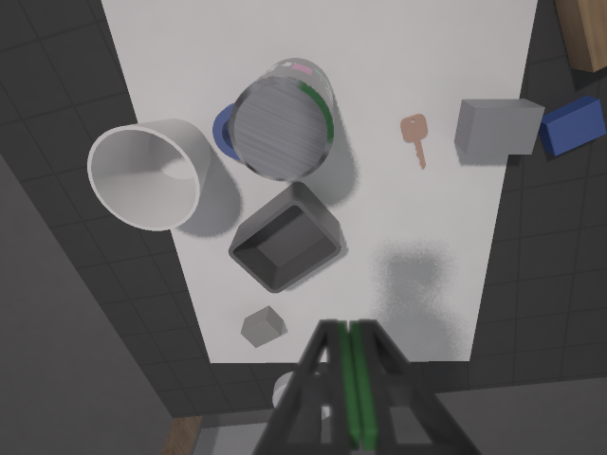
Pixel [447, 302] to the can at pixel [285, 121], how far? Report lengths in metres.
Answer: Estimated: 0.320m.
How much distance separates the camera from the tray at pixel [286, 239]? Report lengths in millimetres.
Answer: The depth is 407mm.
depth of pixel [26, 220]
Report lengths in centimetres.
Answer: Its depth is about 139.1cm.
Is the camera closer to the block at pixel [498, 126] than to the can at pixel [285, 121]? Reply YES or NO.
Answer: NO.
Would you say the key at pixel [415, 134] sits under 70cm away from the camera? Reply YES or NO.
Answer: YES.
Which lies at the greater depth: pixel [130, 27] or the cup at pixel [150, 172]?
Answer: the cup at pixel [150, 172]
